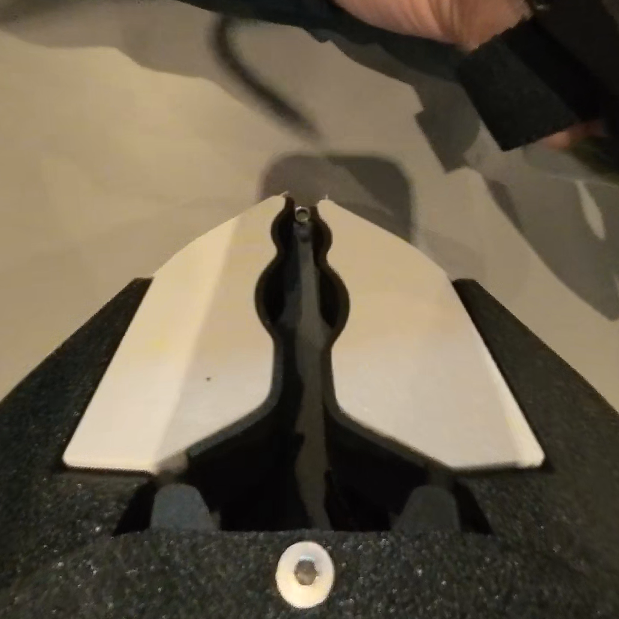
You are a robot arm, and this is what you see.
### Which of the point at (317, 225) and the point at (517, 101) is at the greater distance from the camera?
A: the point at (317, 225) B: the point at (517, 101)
A

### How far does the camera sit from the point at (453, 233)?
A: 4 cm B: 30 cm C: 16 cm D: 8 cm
C

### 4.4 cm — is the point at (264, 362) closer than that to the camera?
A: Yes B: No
B

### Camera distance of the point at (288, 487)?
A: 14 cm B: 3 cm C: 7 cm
A

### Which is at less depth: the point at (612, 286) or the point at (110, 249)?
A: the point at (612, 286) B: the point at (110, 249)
B

